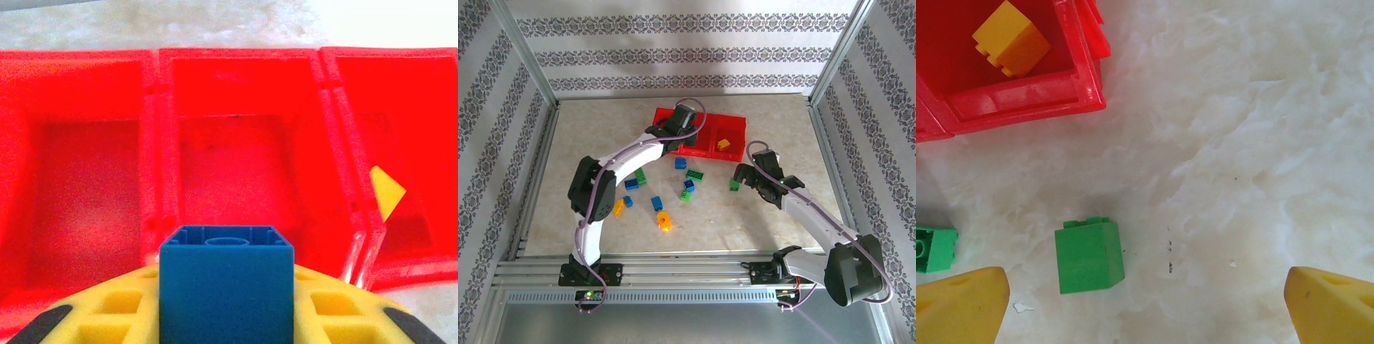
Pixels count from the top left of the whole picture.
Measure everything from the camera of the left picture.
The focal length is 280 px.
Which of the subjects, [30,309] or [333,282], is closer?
[333,282]

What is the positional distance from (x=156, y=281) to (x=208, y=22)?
30.9 centimetres

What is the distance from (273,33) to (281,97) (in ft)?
0.380

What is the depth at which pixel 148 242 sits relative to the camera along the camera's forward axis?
0.502ft

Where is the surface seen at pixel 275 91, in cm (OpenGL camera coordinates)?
(4.4, 7.1, -24.0)

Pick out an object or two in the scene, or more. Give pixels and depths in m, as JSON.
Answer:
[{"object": "blue lego", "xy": [226, 283], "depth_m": 0.062}]

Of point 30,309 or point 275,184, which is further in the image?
point 275,184

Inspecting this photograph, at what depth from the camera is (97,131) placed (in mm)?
253

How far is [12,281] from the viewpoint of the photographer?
0.195 m

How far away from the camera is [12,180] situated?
0.676 ft

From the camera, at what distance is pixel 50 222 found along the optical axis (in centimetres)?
22.4

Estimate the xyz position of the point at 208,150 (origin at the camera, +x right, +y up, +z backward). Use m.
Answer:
(-0.015, 0.022, -0.258)

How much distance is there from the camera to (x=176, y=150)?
0.174 meters

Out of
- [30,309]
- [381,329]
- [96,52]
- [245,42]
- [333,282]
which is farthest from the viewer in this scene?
[245,42]

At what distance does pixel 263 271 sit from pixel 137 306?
33 mm

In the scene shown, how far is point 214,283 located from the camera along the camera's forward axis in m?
0.062

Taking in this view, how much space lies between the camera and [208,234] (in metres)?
0.089

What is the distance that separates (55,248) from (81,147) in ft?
0.283
